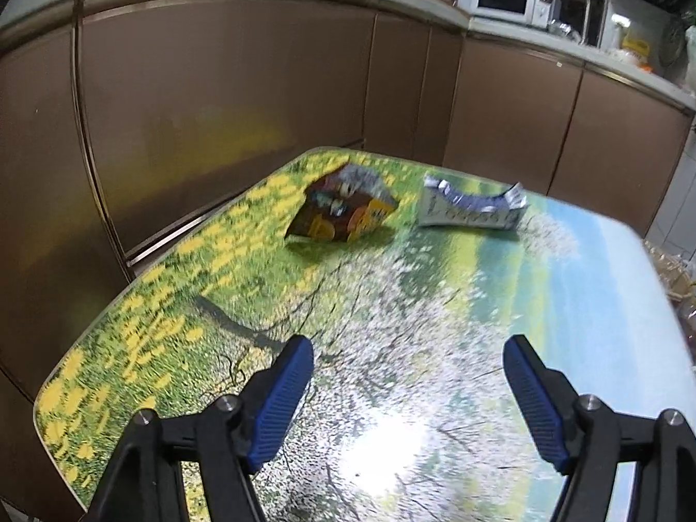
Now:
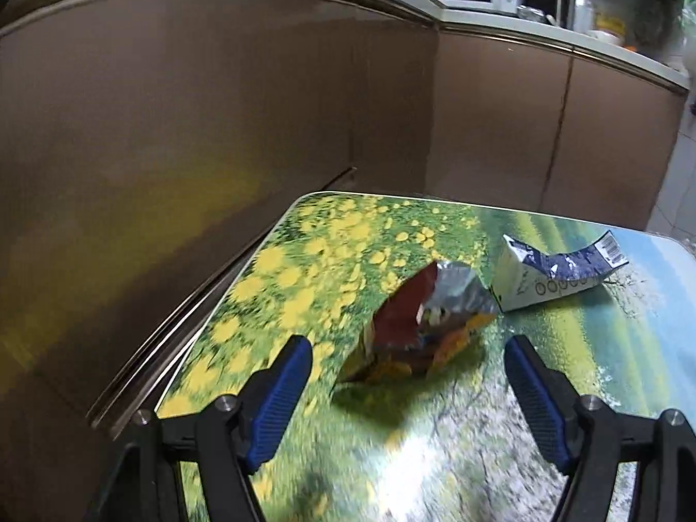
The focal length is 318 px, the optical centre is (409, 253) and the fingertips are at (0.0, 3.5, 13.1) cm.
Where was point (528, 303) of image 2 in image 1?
[436, 222]
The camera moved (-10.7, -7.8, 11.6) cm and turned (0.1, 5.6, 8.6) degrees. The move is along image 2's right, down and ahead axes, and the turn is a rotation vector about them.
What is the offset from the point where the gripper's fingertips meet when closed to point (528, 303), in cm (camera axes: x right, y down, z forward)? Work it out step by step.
In image 1: (436, 222)
Lens distortion: small
With the camera's turn undone = (436, 222) rotated by (-0.1, -5.6, -8.6) degrees = (400, 221)
Parallax in x = 400 − 528 = -128 px
Pixels from centre = 400 − 409 = -9 px
Depth = (focal length × move right − pixels from centre × move ahead) / parallax = (318 × (-10.7) − (-9) × 11.6) / (-128) = (-3402.6 − (-104.4)) / (-128) = -3298.2 / (-128) = 25.8 cm
Right of the camera ≈ 10.2 cm
Down from the camera ≈ 4.3 cm
From the fingertips = (right, down, depth) − fingertips = (10.2, 4.3, 25.8) − (0.0, 3.5, 13.1) = (10.2, 0.8, 12.7) cm
Between the fingers? no
